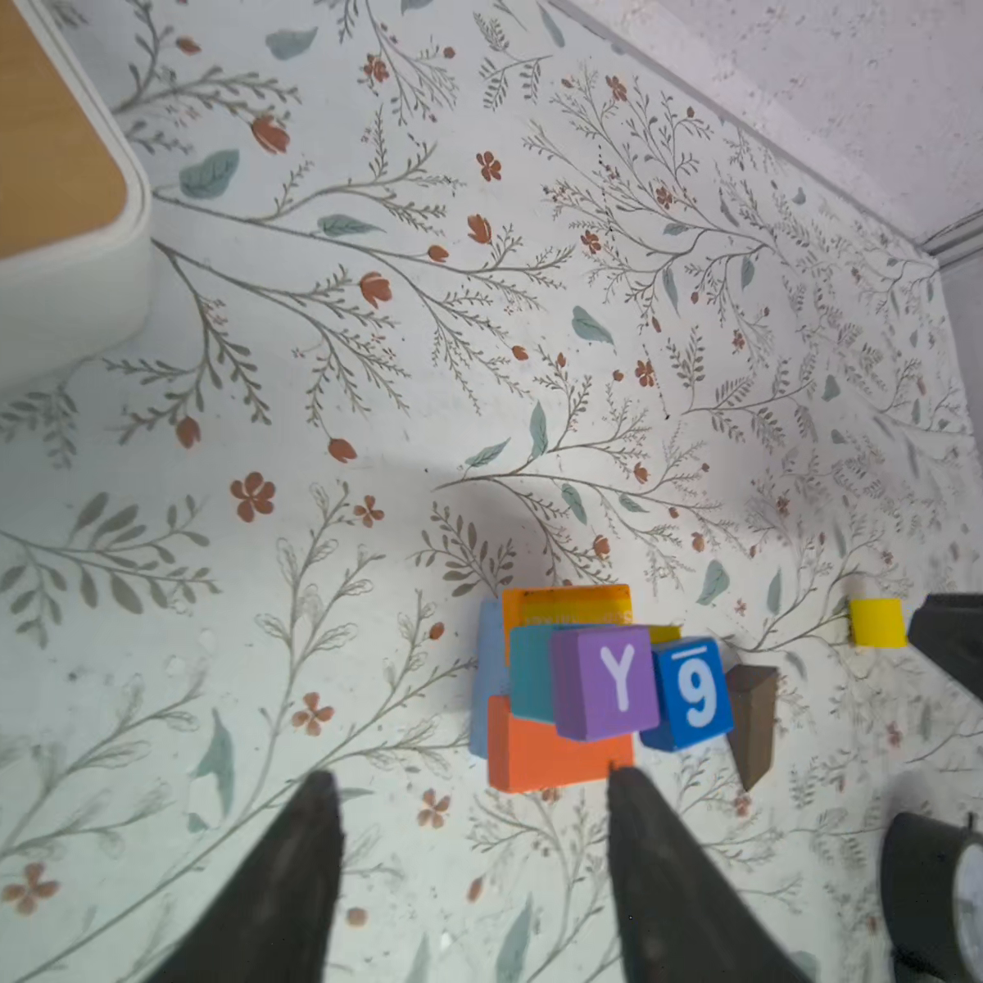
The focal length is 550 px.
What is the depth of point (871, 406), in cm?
48.2
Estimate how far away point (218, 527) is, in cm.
20.2
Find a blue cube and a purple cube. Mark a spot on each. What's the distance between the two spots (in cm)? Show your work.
Blue cube: at (687, 663), depth ≈ 18.3 cm
Purple cube: at (605, 681), depth ≈ 16.6 cm
Offset across the image ≈ 3.1 cm
Depth offset = 18.3 - 16.6 = 1.7 cm
Total distance = sqrt(offset across the image^2 + depth offset^2) = sqrt(3.1^2 + 1.7^2) = 3.5 cm
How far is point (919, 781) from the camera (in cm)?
40.7
